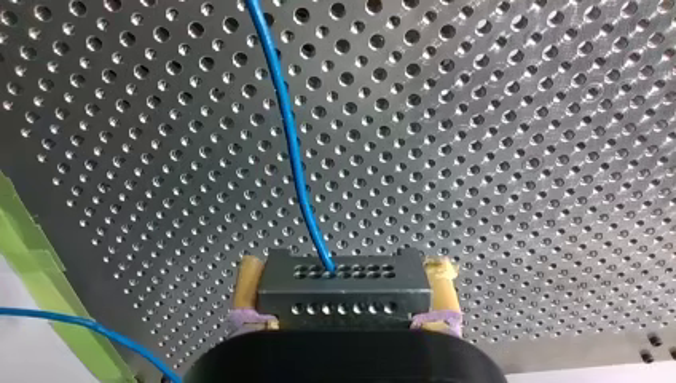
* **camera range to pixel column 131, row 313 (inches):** 17
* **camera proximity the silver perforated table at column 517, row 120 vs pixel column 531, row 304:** silver perforated table at column 517, row 120
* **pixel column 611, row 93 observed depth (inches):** 12
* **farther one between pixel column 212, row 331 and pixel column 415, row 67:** pixel column 212, row 331
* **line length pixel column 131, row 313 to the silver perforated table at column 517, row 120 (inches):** 14
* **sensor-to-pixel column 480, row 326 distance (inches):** 18
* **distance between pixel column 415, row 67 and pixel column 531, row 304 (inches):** 10
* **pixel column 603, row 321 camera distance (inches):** 18
